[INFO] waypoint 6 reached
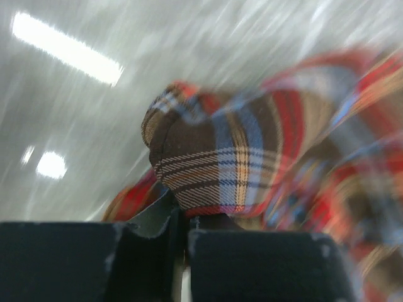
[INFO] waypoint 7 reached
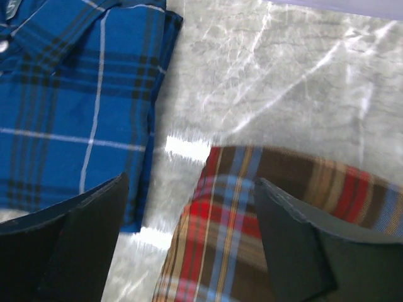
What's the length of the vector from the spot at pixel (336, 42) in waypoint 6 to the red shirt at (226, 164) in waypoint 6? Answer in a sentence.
Measured in 3D, the distance from the spot at pixel (336, 42) in waypoint 6 to the red shirt at (226, 164) in waypoint 6 is 10.7 inches.
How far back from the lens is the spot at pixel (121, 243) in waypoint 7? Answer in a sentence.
Relative to the camera, the spot at pixel (121, 243) in waypoint 7 sits at a depth of 9.8 inches.
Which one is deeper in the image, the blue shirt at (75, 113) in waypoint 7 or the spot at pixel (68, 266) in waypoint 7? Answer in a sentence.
Given the spot at pixel (68, 266) in waypoint 7 and the blue shirt at (75, 113) in waypoint 7, the farther one from the lens is the blue shirt at (75, 113) in waypoint 7.
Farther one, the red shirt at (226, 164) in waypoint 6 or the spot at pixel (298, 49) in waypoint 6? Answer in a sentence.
Of the red shirt at (226, 164) in waypoint 6 and the spot at pixel (298, 49) in waypoint 6, the more distant from the viewpoint is the spot at pixel (298, 49) in waypoint 6.
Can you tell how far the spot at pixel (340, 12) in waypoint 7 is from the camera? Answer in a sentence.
The z-distance from the camera to the spot at pixel (340, 12) in waypoint 7 is 8.5 inches.
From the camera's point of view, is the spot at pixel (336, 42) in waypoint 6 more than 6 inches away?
Yes
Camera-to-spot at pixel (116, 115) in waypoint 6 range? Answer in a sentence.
From the lens, the spot at pixel (116, 115) in waypoint 6 is about 8.5 inches away.
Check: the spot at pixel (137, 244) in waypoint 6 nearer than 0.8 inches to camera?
No
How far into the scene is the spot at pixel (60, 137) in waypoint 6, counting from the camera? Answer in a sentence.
The camera is separated from the spot at pixel (60, 137) in waypoint 6 by 8.0 inches.
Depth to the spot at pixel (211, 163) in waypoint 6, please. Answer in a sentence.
The spot at pixel (211, 163) in waypoint 6 sits 3.9 inches from the camera.
